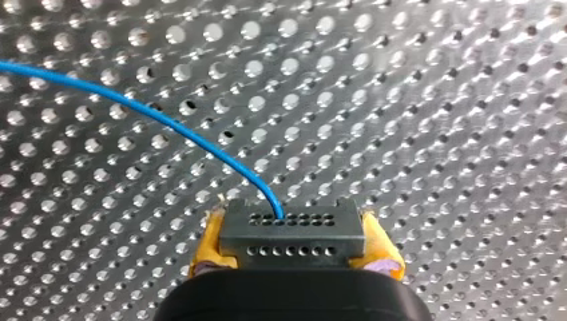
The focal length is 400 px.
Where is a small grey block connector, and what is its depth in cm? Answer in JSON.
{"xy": [312, 240], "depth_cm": 11.3}
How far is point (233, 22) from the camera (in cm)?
21.2
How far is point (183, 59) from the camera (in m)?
0.221
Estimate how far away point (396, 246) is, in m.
0.285
